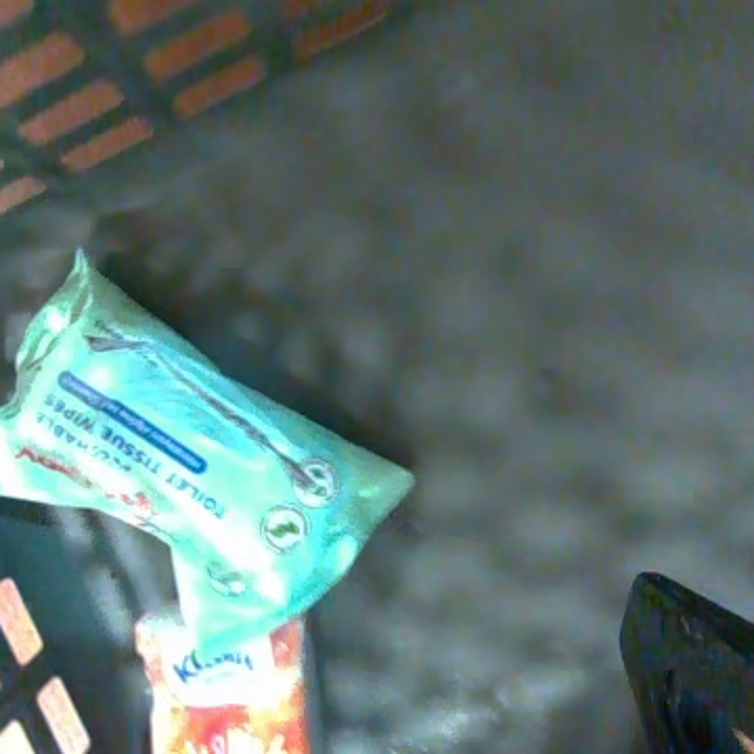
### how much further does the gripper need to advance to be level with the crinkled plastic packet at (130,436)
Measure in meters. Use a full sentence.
Projected onto the approach axis, the distance from the fingertips to the crinkled plastic packet at (130,436) comes to 0.088 meters.

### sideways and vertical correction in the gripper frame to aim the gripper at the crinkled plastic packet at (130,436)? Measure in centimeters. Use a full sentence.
Aligning the claw with the crinkled plastic packet at (130,436) in the tool frame takes 4.3 centimeters left and 2.3 centimeters down.

